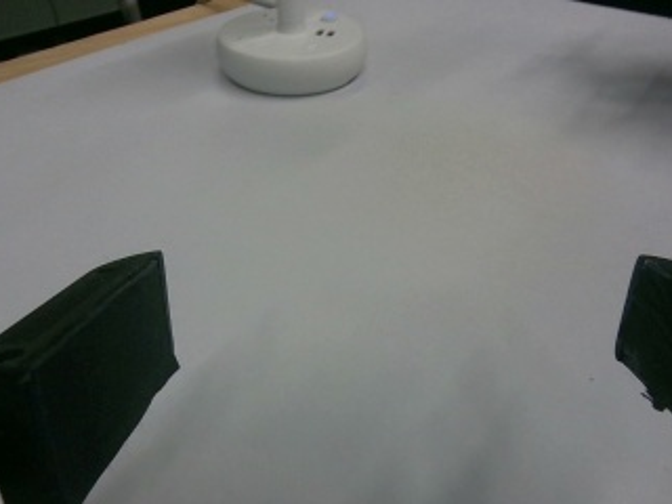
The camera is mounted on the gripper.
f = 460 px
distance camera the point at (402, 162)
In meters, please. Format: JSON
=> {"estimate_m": 0.279}
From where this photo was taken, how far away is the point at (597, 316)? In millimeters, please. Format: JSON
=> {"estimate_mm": 194}
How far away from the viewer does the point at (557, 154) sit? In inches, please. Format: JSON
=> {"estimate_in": 11.3}
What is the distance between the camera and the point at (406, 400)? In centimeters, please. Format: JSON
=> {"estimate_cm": 16.6}
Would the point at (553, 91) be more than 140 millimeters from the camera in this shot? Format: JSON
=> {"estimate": true}
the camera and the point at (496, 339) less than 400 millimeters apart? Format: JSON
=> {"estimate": true}
